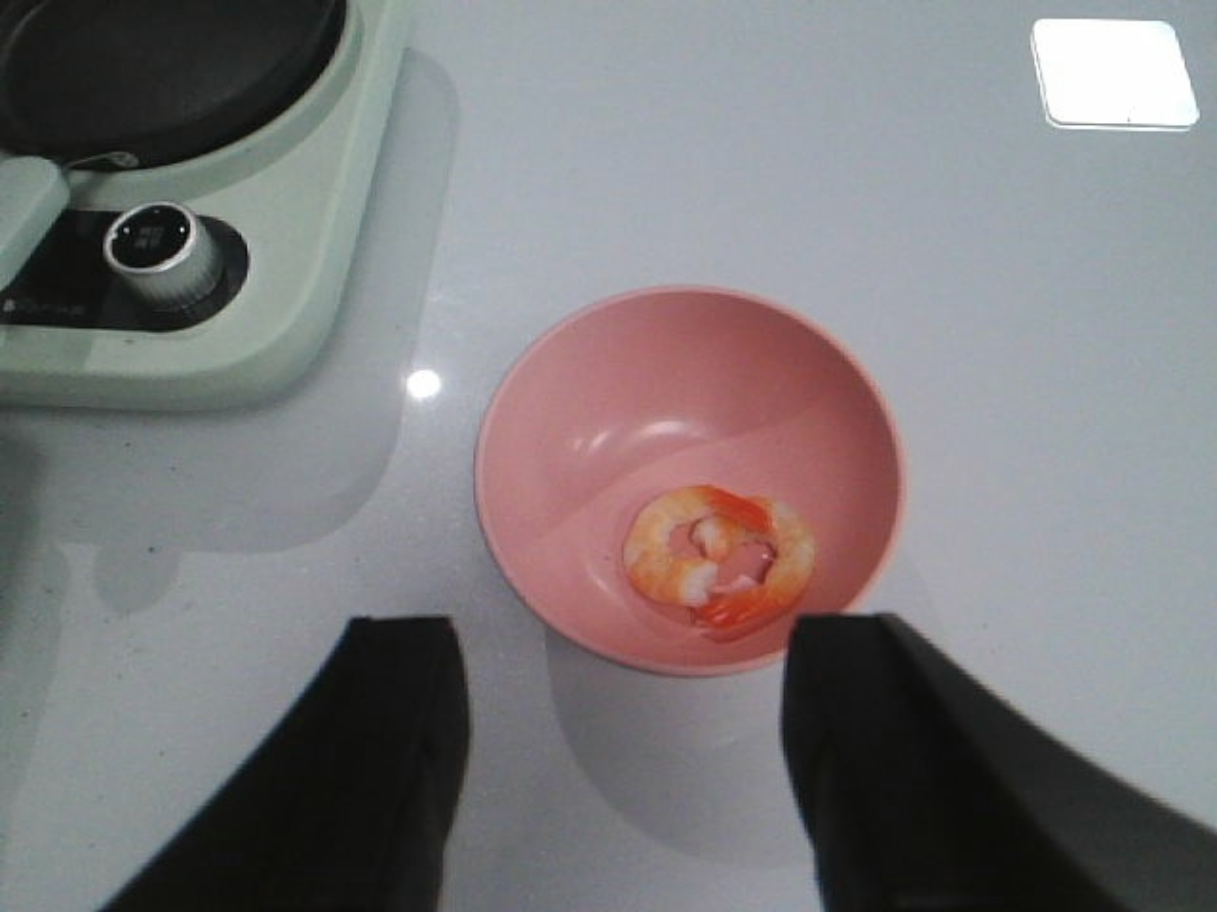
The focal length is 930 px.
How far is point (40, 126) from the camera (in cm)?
36.0
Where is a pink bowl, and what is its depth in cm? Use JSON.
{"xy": [656, 390], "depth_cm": 34.3}
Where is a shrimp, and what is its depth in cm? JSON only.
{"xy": [670, 578], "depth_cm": 32.2}
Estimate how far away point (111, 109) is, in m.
0.36
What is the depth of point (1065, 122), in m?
0.44
